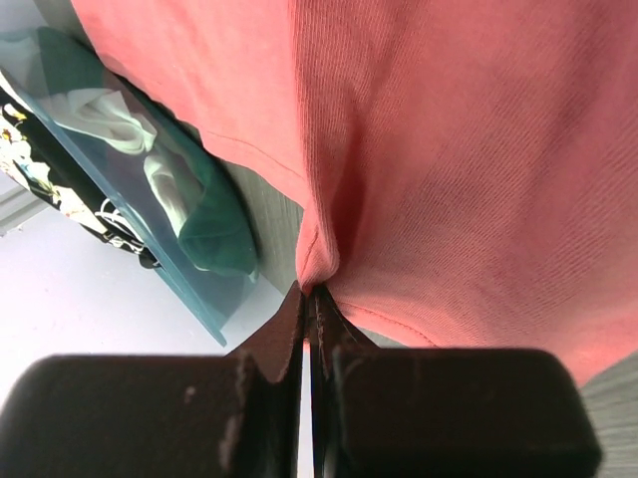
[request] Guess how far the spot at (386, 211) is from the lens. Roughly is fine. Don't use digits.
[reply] Sixteen centimetres
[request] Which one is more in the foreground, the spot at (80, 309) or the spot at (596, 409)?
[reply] The spot at (596, 409)
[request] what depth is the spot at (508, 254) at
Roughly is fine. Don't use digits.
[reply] Thirteen centimetres
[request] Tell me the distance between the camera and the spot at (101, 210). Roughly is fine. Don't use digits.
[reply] Twenty-nine centimetres
